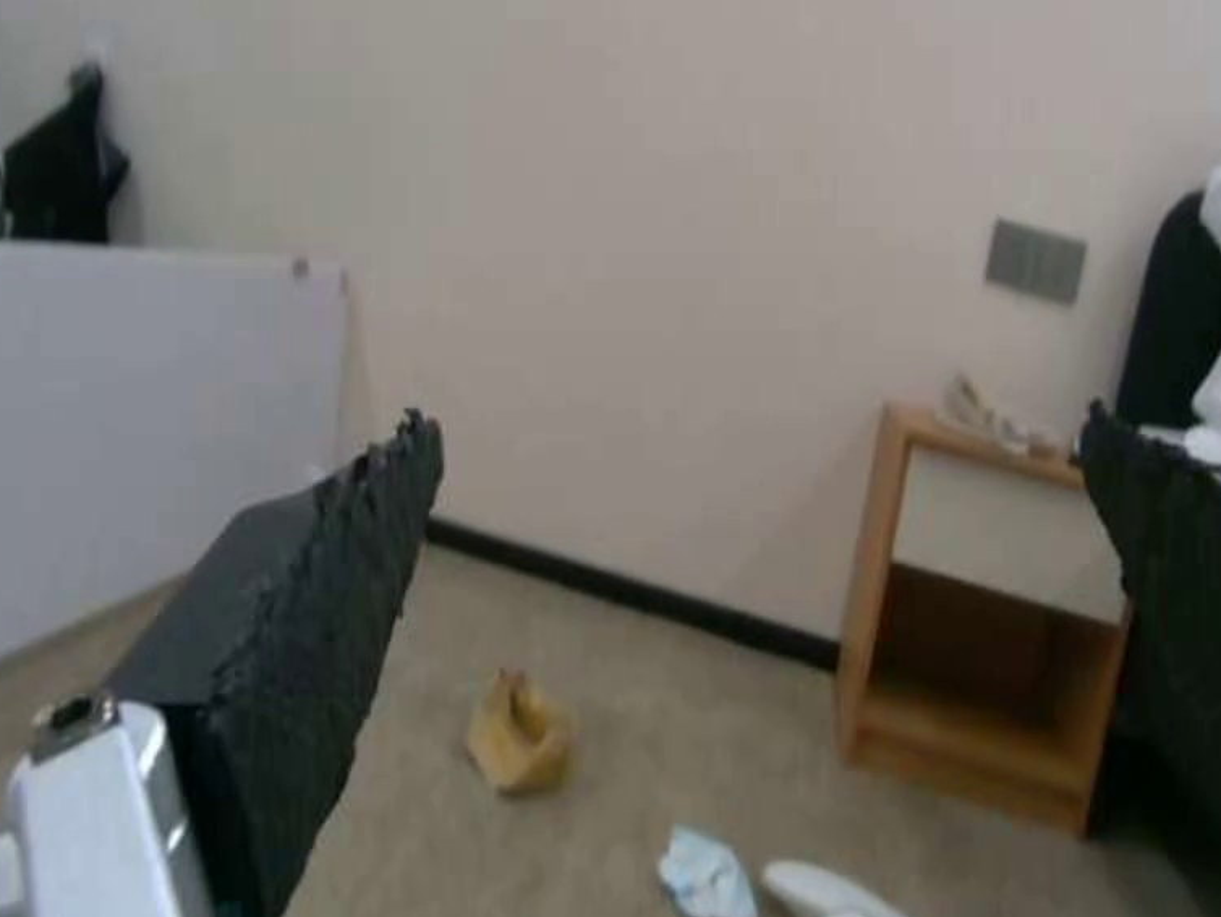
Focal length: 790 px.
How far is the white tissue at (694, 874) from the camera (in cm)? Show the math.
Actual size ≈ 12.0 cm
Opposite edges: (660, 860), (754, 900)
Size in pixels = √((754 - 660)² + (900 - 860)²) = 102 px
Depth = focal length × actual size / size in pixels = 790 × 12.0 / 102 = 92.9 cm
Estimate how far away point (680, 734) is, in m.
1.256
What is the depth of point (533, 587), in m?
1.591
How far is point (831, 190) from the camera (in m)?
1.489
